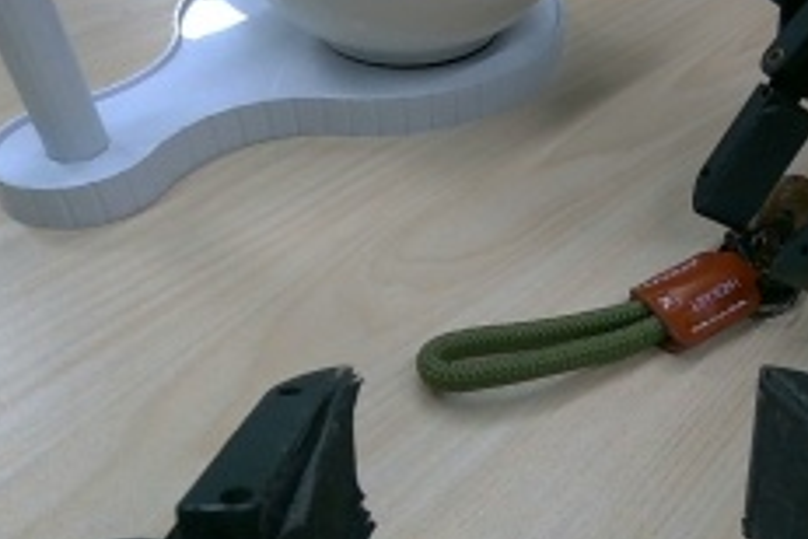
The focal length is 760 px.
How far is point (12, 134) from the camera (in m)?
0.259
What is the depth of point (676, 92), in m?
0.316
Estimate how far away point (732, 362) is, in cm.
21.4
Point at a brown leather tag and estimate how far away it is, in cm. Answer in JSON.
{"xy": [701, 295], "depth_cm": 21.4}
